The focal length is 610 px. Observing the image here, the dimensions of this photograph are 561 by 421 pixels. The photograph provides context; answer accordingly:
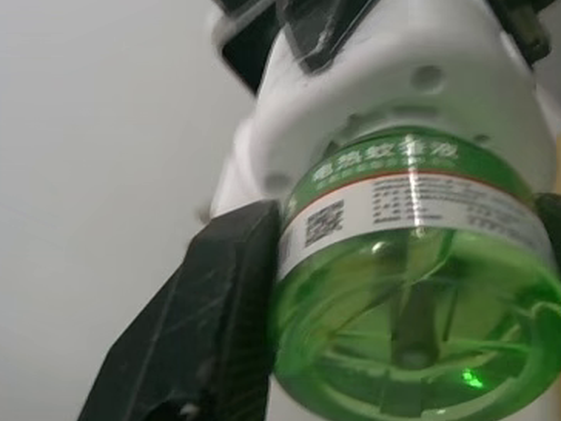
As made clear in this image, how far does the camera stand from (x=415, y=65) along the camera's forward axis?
0.092 meters

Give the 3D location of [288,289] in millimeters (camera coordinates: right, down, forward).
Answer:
(1, 10, 78)

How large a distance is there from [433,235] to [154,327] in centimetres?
3.3

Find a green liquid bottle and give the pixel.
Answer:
(413, 292)

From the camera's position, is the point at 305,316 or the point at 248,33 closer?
the point at 305,316

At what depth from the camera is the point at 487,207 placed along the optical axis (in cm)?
7.5

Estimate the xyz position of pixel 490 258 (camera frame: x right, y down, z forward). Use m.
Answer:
(0.025, 0.006, 0.072)

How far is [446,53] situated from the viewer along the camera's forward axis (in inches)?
3.59

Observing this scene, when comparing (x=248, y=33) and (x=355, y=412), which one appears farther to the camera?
(x=248, y=33)

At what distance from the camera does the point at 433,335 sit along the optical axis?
0.260ft

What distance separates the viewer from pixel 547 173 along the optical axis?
0.112m

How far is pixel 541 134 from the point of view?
0.107 metres

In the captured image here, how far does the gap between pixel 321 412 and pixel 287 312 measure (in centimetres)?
2.1

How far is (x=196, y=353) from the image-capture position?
64 mm

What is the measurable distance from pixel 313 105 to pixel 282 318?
3.6 cm

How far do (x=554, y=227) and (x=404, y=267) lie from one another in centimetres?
2.6

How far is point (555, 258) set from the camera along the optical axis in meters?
0.079
